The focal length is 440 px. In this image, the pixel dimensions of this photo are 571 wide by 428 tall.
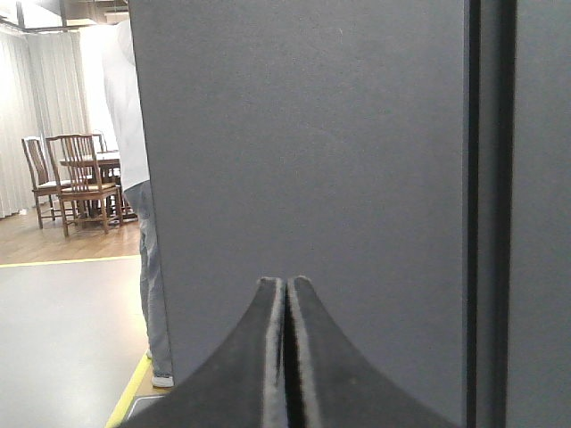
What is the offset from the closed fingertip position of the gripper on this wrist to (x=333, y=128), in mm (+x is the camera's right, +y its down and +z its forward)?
(54, -110, 384)

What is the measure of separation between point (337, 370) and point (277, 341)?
0.016 m

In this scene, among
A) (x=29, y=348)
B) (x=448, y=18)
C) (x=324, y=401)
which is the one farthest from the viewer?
(x=29, y=348)

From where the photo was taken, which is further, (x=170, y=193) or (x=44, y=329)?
(x=44, y=329)

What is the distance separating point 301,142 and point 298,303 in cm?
41.7

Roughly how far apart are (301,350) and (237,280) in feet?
1.550

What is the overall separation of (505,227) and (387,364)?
0.225m

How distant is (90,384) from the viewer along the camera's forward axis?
189.7 centimetres

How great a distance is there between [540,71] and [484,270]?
0.775 ft

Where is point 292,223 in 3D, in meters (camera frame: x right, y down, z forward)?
(0.008, 0.029, 0.530)

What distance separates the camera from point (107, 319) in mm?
2523

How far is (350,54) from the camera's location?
0.486 metres

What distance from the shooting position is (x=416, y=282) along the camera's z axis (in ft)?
1.796

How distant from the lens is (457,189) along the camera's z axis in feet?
1.709

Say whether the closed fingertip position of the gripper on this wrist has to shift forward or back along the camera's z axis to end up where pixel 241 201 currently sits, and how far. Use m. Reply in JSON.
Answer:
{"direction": "forward", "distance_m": 0.402}

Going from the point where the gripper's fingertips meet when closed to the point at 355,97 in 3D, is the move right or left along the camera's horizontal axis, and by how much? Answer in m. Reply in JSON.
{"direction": "right", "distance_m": 0.078}

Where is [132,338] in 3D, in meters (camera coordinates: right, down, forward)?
(-0.779, 0.711, 2.263)

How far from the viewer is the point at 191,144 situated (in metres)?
0.506

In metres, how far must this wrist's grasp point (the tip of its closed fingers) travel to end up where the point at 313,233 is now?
0.414

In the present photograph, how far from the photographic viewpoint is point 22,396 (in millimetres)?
1860

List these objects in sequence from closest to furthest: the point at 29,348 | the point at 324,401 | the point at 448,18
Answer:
1. the point at 324,401
2. the point at 448,18
3. the point at 29,348

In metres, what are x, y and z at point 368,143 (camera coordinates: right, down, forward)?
(0.094, -0.064, 0.508)

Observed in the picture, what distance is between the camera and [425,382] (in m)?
0.578

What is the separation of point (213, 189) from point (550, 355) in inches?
18.53

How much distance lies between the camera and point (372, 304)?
1.817 ft

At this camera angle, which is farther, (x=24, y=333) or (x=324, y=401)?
(x=24, y=333)
